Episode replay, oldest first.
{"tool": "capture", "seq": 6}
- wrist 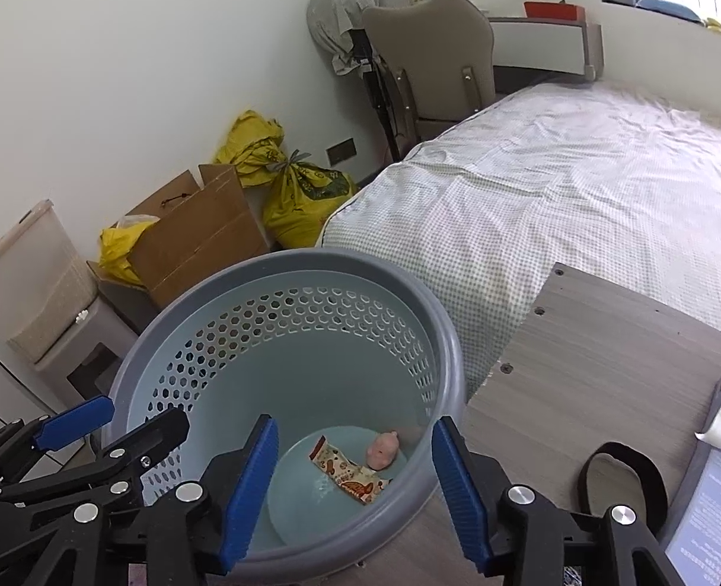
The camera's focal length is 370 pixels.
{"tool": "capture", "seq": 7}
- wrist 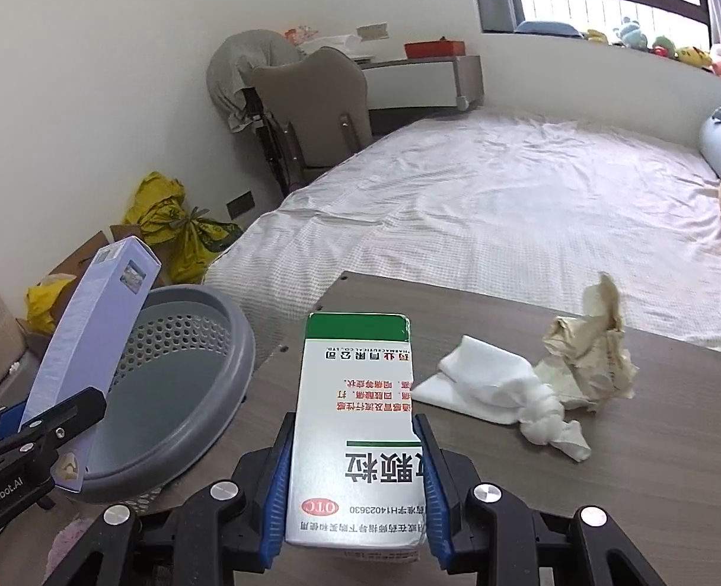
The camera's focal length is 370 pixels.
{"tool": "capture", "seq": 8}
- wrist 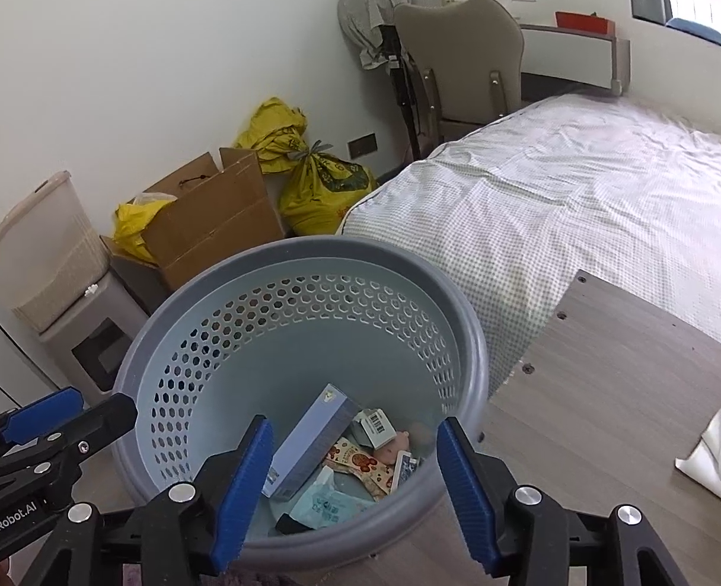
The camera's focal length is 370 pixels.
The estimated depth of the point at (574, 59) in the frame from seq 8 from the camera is 90.1 cm.
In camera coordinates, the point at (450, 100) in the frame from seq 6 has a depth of 111.1 cm.
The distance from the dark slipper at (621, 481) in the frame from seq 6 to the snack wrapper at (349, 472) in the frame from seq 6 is 30.9 cm.
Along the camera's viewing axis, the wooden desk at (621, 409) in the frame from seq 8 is 17.1 cm out.
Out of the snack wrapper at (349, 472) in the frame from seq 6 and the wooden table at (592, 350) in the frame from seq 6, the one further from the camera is the snack wrapper.
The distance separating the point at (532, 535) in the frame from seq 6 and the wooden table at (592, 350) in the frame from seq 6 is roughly 18.8 cm.
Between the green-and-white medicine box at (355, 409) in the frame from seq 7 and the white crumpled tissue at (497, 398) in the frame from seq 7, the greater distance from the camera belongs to the white crumpled tissue.
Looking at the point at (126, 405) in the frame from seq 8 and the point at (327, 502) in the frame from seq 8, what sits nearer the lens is the point at (126, 405) in the frame from seq 8.
